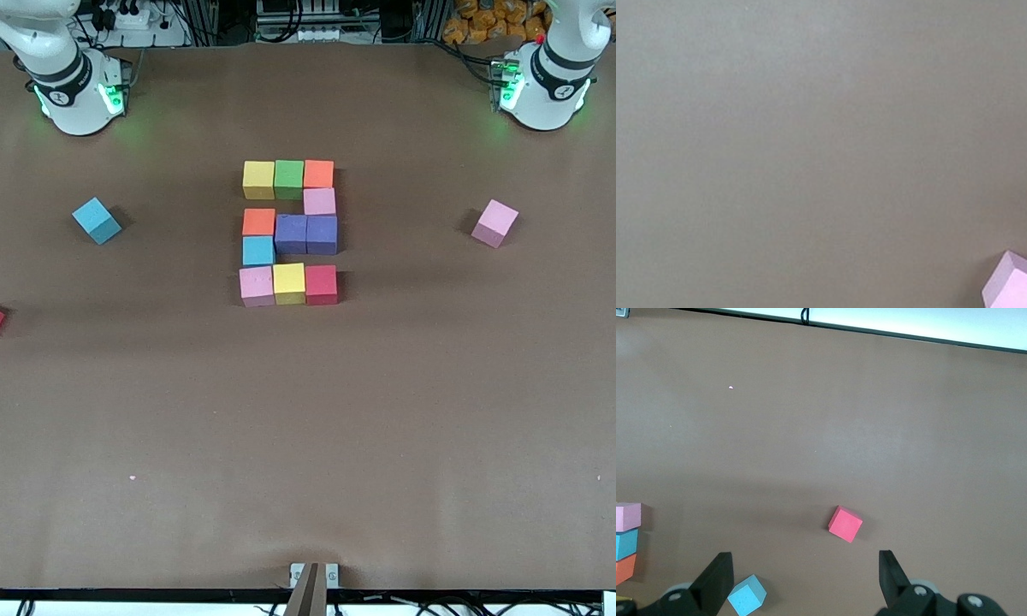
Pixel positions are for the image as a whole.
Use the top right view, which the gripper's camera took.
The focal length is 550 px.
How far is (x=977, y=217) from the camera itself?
25.09 inches

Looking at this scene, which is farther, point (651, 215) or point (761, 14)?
point (651, 215)

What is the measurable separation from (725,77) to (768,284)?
0.853 feet

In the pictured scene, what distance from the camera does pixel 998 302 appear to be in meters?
0.583

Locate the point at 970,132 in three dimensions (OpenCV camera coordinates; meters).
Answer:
(0.173, -0.025, 0.622)

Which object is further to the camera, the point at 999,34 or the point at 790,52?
the point at 790,52

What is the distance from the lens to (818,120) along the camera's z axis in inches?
25.83

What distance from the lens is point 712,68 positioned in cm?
67.0

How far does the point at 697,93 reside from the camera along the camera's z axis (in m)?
0.679

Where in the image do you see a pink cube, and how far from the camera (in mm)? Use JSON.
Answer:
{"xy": [1021, 293], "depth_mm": 576}

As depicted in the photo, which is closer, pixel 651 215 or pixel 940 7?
pixel 940 7

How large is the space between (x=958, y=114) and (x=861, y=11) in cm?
16.2

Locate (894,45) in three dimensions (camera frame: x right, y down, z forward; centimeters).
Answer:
(8.4, -12.5, 62.3)

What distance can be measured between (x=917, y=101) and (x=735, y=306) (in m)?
0.349

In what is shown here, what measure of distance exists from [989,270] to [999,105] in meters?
0.204

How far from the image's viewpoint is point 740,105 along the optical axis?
0.671 meters

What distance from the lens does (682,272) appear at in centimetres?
72.4

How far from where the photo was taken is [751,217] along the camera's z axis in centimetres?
69.4
